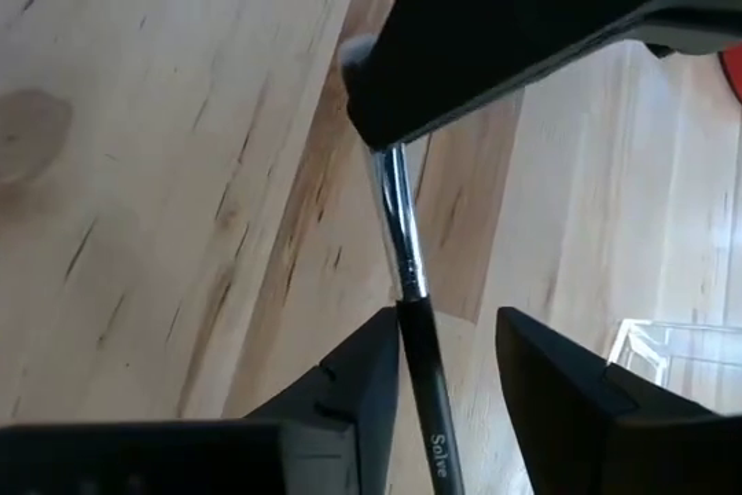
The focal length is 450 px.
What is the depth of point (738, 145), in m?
0.34
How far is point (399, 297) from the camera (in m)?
0.10
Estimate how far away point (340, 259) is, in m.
0.15
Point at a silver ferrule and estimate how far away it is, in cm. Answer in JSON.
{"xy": [386, 164], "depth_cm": 9.0}
